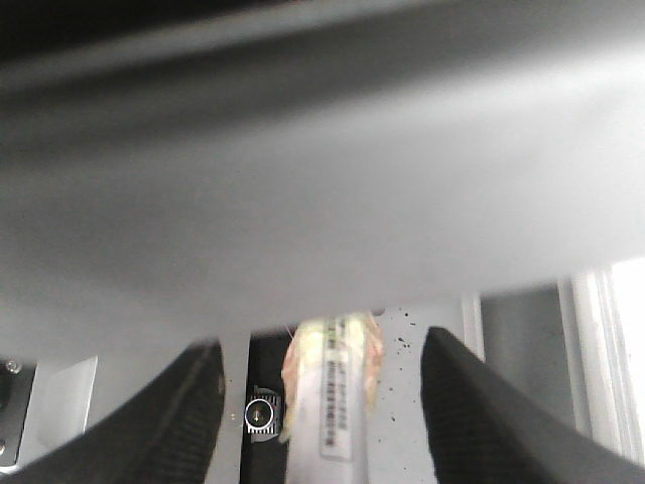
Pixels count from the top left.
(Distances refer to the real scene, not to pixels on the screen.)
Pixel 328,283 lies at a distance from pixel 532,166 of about 3.2 cm.
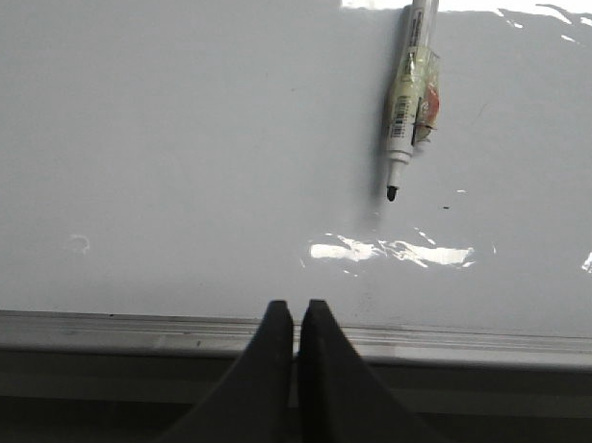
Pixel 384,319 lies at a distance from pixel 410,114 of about 11.5 cm.
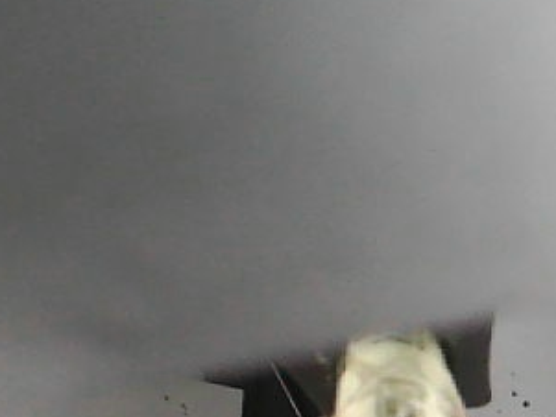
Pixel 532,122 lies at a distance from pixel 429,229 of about 1.8 cm.
